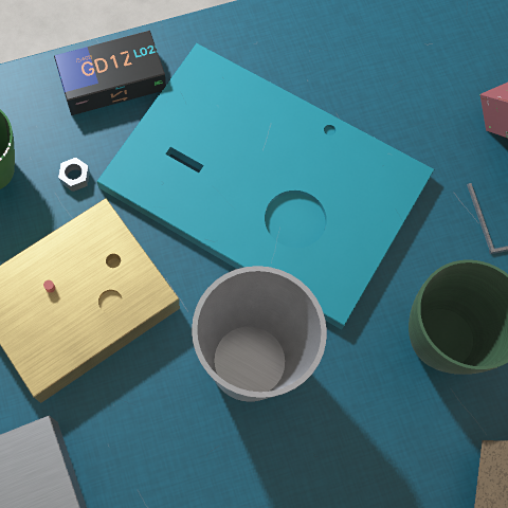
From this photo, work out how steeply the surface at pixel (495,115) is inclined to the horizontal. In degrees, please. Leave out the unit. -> 90
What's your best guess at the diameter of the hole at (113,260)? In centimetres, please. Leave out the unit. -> 1
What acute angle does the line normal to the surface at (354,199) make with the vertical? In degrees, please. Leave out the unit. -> 0
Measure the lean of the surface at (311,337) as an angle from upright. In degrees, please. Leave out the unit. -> 7
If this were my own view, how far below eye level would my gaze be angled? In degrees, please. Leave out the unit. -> 71
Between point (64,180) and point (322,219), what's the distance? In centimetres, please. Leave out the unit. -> 18
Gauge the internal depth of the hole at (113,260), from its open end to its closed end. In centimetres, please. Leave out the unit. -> 1
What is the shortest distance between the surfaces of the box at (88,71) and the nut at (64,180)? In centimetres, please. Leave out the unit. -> 4
